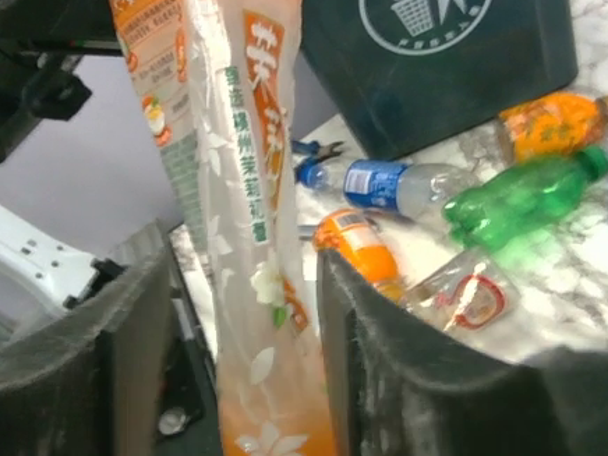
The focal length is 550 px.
Could you tell me the width of the green bottle?
59 millimeters
What's the real length of the green bottle, longest dimension?
159 millimeters
Please report the distance between the lens and the green bottle.
471 millimeters
